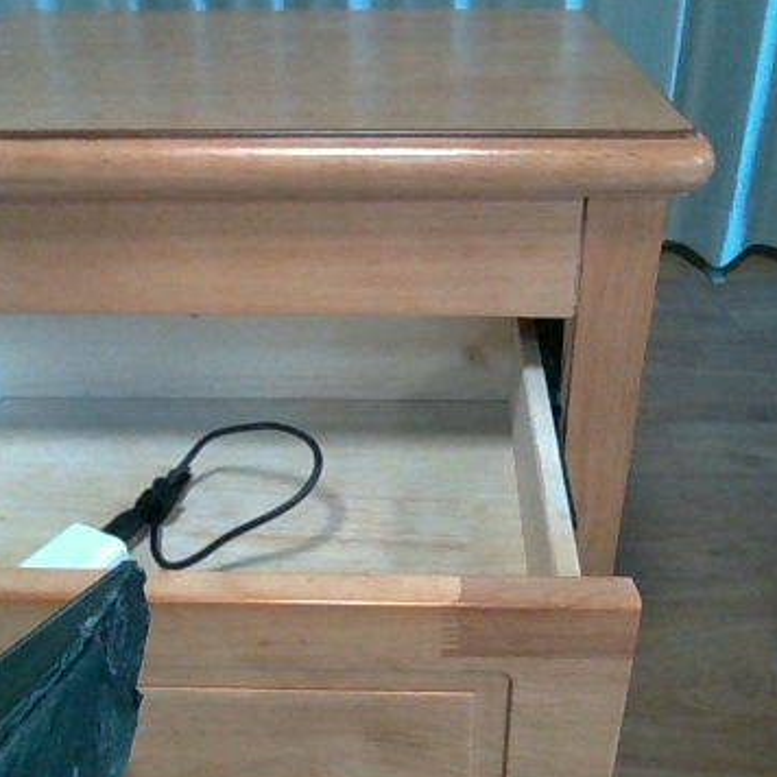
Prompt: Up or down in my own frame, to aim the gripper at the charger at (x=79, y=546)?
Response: Move down.

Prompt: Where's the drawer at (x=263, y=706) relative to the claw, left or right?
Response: That's left.

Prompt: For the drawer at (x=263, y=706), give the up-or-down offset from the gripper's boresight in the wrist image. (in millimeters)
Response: Just 170 mm down.

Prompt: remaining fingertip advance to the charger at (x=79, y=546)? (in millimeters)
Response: About 246 mm along the axis.

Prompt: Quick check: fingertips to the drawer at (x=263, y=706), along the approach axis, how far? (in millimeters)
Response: It's 124 mm.

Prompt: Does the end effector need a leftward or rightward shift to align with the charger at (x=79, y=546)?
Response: Should be left.

